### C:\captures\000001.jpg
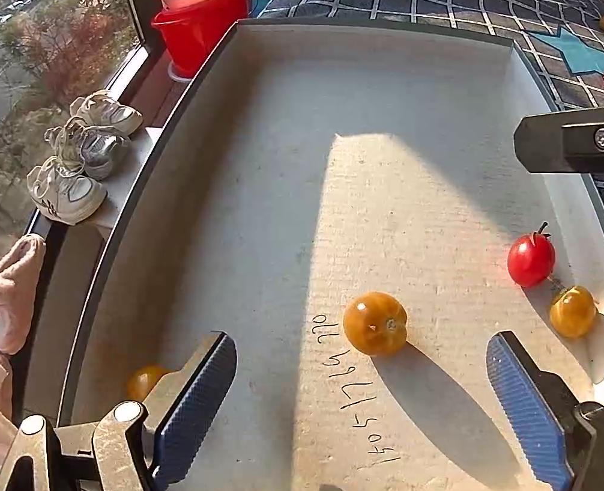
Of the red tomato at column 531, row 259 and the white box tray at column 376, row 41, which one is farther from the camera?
white box tray

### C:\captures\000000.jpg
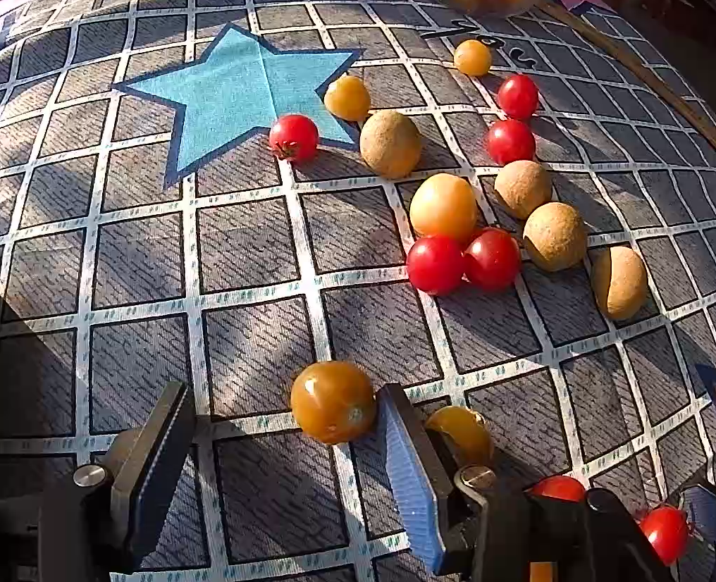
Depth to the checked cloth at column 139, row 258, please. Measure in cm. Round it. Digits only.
14

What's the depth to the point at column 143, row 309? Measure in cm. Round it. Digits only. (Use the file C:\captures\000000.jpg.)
13

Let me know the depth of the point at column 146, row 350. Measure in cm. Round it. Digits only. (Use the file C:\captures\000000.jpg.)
12

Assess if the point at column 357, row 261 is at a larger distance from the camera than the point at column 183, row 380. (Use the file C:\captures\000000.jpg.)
yes

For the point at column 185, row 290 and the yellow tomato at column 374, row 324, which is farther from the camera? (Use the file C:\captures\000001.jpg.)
point at column 185, row 290

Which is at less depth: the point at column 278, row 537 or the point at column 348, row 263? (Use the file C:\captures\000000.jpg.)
point at column 278, row 537

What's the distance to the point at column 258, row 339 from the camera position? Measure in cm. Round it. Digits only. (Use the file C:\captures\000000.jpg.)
13

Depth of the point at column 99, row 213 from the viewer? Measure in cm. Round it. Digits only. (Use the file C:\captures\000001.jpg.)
69

